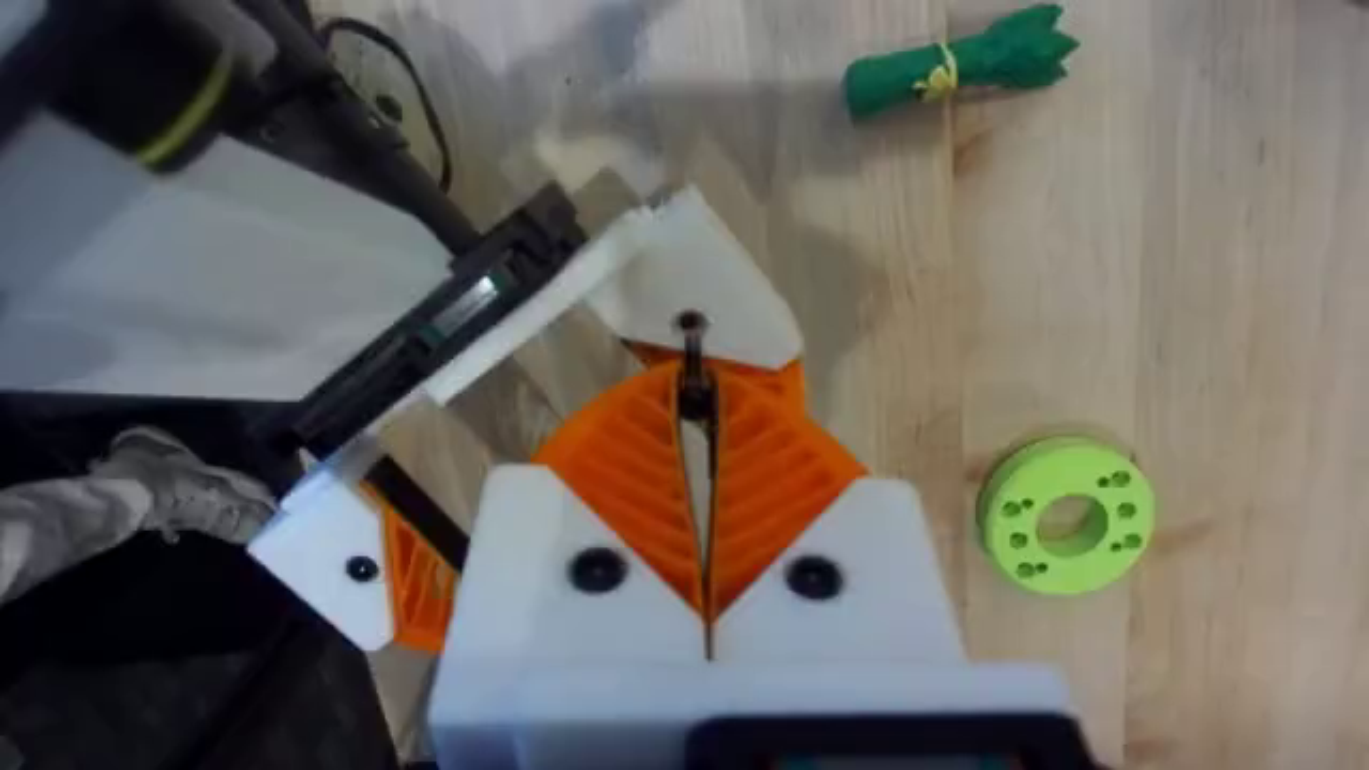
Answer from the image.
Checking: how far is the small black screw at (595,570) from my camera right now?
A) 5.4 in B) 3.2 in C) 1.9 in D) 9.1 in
A) 5.4 in
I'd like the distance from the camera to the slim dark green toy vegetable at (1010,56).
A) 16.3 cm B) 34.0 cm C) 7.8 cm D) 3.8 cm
B) 34.0 cm
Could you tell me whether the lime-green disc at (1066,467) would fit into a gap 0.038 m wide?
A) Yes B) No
B) No
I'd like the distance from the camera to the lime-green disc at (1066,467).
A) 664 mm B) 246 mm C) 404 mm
C) 404 mm
